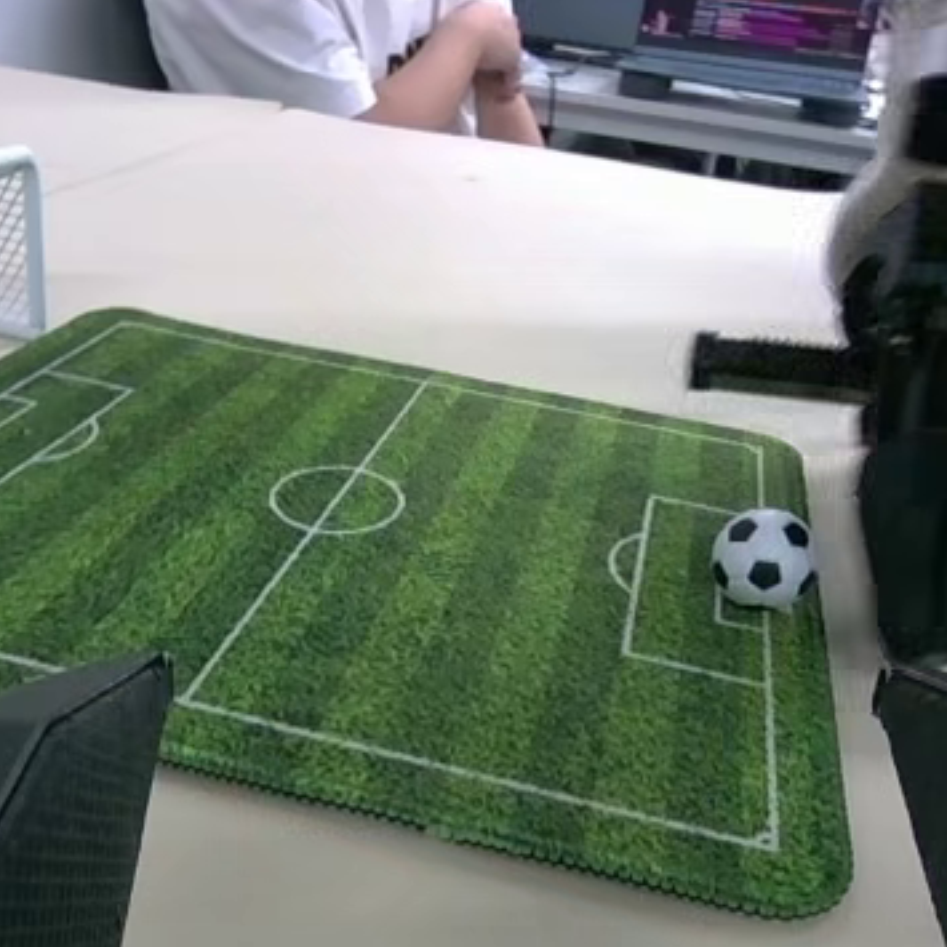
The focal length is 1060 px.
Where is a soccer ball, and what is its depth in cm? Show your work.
Position in the image: (761, 558)
Edges: (713, 560), (812, 560)
Span in the image = 812 − 713 = 99 px
Physical span ≈ 2.2 cm
Distance = focal length × physical span / span in the image = 1060 × 2.2 / 99 = 23.6 cm
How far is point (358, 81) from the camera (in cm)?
115.0
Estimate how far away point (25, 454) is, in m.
0.267
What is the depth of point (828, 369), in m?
0.244
